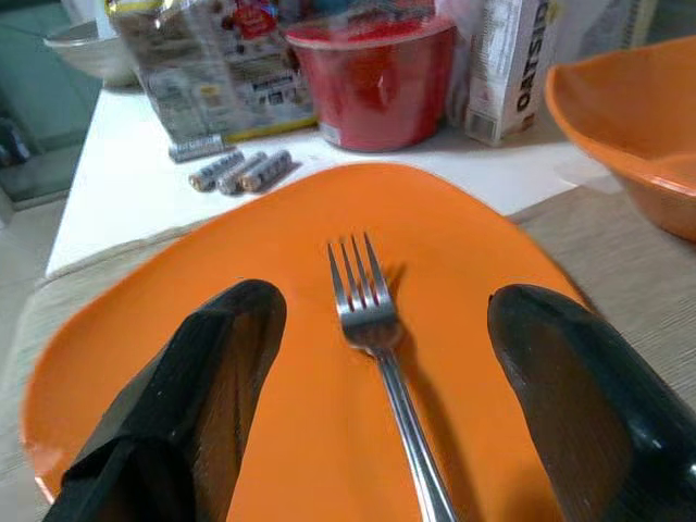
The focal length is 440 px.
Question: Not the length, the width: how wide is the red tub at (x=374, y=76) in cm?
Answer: 9.9 centimeters

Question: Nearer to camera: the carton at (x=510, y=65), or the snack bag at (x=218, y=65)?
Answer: the carton

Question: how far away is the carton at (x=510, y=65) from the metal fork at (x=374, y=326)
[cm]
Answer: 19.3 centimeters

